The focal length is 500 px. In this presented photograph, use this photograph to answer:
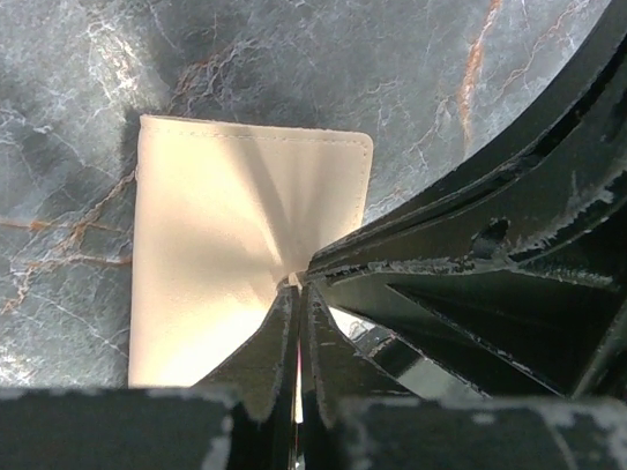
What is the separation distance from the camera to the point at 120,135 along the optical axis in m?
0.14

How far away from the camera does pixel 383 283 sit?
13.1cm

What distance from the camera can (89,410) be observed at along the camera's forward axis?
32mm

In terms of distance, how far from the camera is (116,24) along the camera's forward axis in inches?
5.05

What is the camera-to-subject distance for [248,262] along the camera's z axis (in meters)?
0.15

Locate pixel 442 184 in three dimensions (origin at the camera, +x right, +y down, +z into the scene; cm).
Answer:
(3.1, -1.2, 11.9)

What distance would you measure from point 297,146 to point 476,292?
6.9cm

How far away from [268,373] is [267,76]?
100 mm

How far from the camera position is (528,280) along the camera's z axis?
0.11 meters

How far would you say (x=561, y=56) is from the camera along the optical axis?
0.22 meters

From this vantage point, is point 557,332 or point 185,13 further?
point 185,13

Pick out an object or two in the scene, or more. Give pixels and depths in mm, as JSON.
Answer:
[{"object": "card holder", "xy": [214, 225], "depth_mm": 145}]

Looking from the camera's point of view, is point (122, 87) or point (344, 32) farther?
point (344, 32)

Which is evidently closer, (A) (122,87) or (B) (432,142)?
(A) (122,87)

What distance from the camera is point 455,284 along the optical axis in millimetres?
118

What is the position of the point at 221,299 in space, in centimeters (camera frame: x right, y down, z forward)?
(-2.8, 2.0, 15.4)

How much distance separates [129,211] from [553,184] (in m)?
0.11

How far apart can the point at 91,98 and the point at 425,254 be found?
9.4 cm
